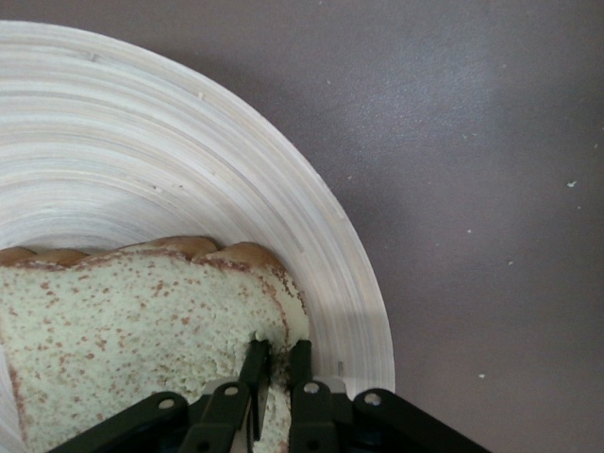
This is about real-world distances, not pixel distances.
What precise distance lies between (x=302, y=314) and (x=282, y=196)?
5.0 centimetres

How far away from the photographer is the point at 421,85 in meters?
0.175

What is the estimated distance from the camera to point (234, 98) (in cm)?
13.4

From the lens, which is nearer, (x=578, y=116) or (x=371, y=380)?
(x=371, y=380)

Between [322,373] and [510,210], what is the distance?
12.2 cm

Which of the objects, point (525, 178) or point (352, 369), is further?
point (525, 178)

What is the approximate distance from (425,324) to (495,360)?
44 millimetres

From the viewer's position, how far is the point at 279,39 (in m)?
0.174

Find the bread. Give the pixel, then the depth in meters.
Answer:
(124, 330), 0.160 meters

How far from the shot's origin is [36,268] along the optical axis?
15.4 cm

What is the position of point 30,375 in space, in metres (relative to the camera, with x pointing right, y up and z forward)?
(-0.124, -0.067, 0.164)

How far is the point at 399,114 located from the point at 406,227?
0.184 feet

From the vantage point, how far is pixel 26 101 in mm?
141

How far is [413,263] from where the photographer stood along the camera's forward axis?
18.8cm

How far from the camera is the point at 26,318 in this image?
0.158 m

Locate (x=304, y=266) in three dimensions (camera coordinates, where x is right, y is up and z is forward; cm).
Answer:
(0.0, -1.6, 15.3)

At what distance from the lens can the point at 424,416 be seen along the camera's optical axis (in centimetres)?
10.1

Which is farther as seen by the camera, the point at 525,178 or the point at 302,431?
the point at 525,178
